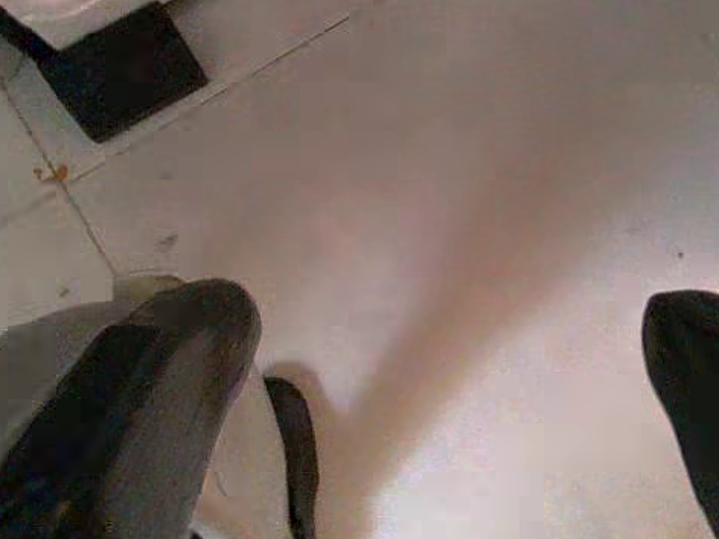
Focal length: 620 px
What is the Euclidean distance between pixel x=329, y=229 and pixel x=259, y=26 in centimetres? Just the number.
20.3
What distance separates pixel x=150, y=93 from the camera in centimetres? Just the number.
55.5
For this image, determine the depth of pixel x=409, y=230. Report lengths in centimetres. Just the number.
56.6
